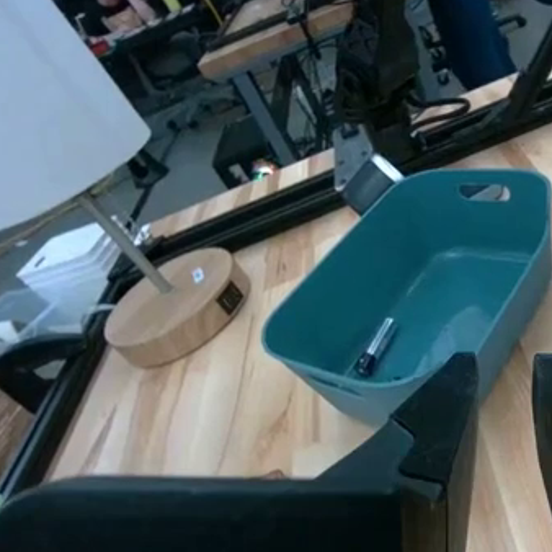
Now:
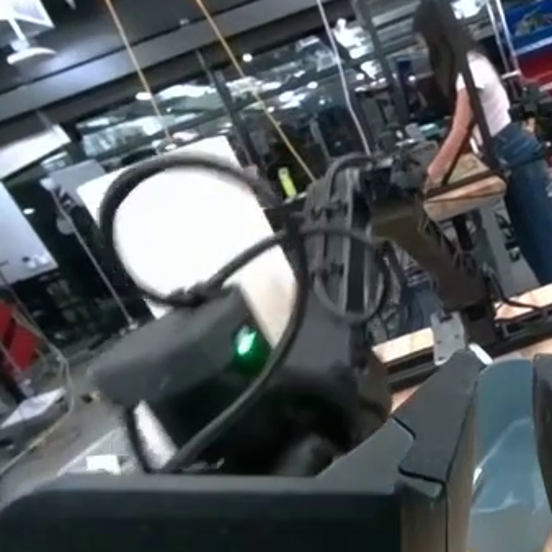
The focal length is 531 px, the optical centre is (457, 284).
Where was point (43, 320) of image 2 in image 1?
out of view
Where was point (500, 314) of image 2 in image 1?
[418, 123]
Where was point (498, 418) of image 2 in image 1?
[414, 252]
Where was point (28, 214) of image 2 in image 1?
out of view
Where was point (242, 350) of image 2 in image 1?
moved
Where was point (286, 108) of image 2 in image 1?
out of view
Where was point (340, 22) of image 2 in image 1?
out of view
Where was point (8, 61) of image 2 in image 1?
out of view
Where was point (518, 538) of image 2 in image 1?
hidden
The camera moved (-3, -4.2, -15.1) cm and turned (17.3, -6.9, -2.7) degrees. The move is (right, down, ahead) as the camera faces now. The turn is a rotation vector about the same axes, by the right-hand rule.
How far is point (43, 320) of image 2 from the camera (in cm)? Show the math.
In image 1: out of view, so can't triangulate
Depth by eye ~ 456.6 cm
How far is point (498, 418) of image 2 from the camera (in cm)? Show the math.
In image 1: (414, 252)
Lens distortion: small
Without the rotation = (414, 252) rotated by (-17.3, 6.9, 2.7) degrees = (476, 414)
Shift in x = 476 - 498 = -22 px
Pixels from centre = 476 - 457 = 19 px
Depth = (focal length * move right - pixels from centre * move ahead) / shift = (531 * (-3) - 19 * (-15.1)) / (-22) = (-1593 - (-286.9)) / (-22) = -1306.1 / (-22) = 59.4 cm
